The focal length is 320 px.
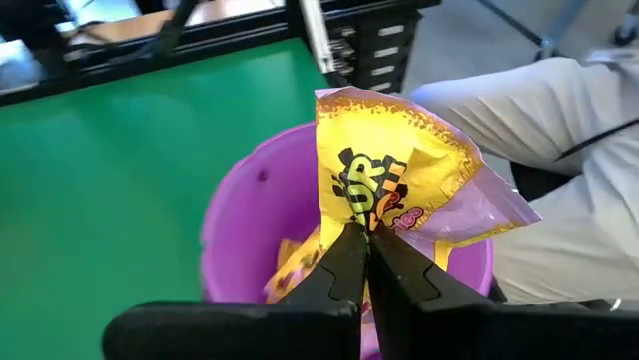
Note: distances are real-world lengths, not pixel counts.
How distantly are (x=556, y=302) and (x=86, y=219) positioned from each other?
0.635 meters

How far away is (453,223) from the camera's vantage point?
0.119 metres

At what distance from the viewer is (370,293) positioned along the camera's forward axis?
0.090 meters

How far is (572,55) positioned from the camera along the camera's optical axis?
1.732 m

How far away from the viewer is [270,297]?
24.6 cm

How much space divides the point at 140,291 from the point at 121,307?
20mm

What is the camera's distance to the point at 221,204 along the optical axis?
21.2cm

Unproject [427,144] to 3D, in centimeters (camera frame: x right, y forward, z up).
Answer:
(3.5, 10.8, 1.3)

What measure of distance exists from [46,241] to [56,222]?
0.074ft

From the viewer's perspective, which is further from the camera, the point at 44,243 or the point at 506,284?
the point at 506,284

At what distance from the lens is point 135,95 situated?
0.462m

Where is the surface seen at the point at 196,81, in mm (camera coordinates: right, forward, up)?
(-187, 479, 152)

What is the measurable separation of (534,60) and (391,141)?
217.1cm

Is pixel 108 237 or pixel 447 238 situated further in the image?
pixel 108 237

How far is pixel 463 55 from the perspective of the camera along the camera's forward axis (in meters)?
1.845

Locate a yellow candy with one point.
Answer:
(384, 171)

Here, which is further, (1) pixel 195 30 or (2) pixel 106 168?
(1) pixel 195 30

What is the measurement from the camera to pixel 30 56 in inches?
17.04
